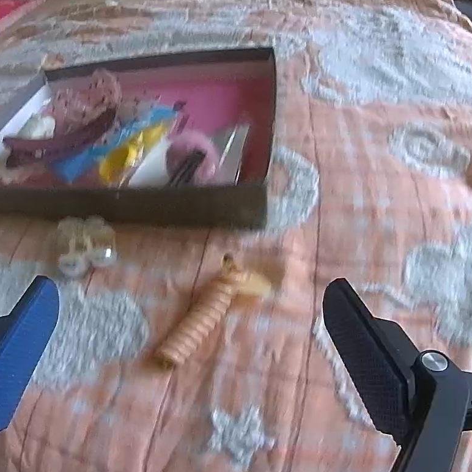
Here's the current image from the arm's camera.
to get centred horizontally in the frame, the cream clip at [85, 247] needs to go right.
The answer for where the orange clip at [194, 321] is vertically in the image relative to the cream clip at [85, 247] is down.
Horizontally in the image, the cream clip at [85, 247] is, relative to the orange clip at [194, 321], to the left.
